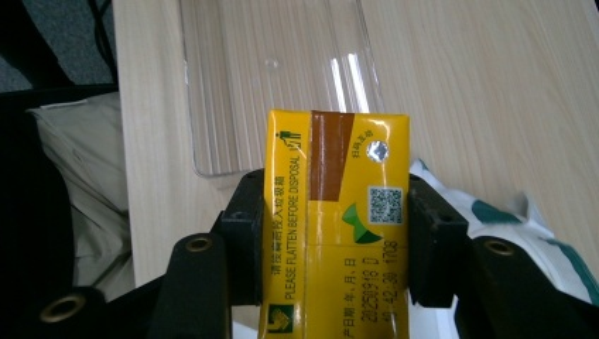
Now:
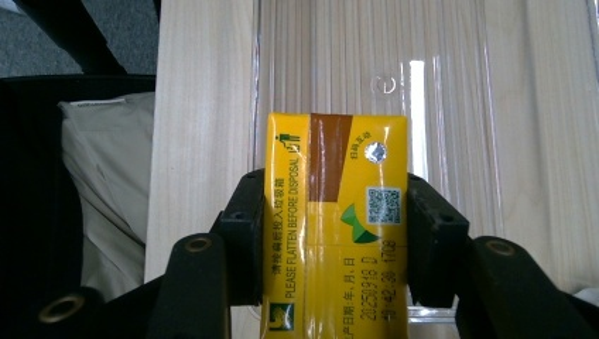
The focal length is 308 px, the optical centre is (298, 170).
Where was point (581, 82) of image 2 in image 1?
[395, 50]
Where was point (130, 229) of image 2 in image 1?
[107, 200]
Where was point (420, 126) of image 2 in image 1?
[300, 86]
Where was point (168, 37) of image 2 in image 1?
[123, 45]
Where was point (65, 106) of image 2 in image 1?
[35, 111]
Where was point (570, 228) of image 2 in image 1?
hidden
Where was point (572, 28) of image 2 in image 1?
[386, 19]
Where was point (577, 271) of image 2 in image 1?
hidden
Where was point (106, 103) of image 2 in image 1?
[72, 105]
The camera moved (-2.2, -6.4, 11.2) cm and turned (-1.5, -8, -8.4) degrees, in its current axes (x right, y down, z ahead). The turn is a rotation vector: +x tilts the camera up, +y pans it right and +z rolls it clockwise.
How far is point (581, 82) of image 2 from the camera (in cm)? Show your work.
Match in image 1: (395, 50)
Lens distortion: small
With the camera's turn undone = (395, 50) rotated by (1.5, 8, 8.4) degrees = (465, 53)
Disparity in x = 465 - 581 = -116 px
Pixels from centre = 465 - 298 = 167 px
Depth = (focal length × move right - pixels from centre × move ahead) / disparity = (308 × (-2.2) - 167 × 11.2) / (-116) = (-677.6 - 1870.4) / (-116) = -2548 / (-116) = 22.0 cm
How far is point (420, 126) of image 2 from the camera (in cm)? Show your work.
Match in image 1: (300, 86)
Lens distortion: small
With the camera's turn undone = (300, 86) rotated by (1.5, 8, 8.4) degrees = (357, 80)
Disparity in x = 357 - 420 = -63 px
Pixels from centre = 357 - 298 = 59 px
Depth = (focal length × move right - pixels from centre × move ahead) / disparity = (308 × (-2.2) - 59 × 11.2) / (-63) = (-677.6 - 660.8) / (-63) = -1338.4 / (-63) = 21.2 cm
